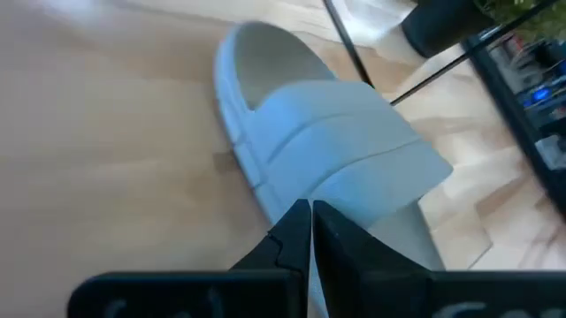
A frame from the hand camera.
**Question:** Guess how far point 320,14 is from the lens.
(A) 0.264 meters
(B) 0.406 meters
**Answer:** (A)

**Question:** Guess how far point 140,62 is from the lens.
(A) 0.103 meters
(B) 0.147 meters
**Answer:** (B)

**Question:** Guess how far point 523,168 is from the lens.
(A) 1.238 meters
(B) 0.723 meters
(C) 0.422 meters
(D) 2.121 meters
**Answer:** (C)

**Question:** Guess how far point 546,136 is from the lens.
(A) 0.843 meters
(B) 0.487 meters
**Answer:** (B)

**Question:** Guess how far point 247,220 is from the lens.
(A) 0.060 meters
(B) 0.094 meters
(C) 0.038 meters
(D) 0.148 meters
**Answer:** (D)

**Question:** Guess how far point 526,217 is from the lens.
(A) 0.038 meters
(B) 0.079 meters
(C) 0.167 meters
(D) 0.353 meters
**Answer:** (D)

